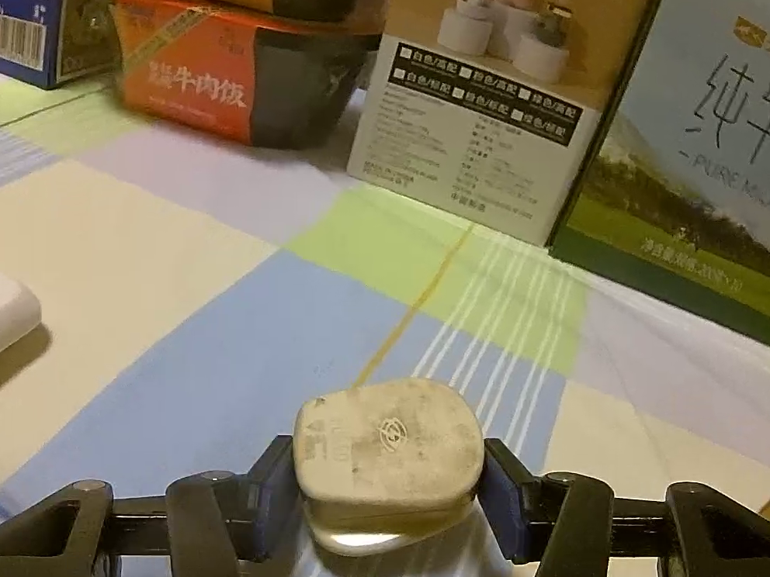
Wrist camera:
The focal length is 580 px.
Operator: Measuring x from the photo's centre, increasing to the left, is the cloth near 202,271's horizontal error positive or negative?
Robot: positive
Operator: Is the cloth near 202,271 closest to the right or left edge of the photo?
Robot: left
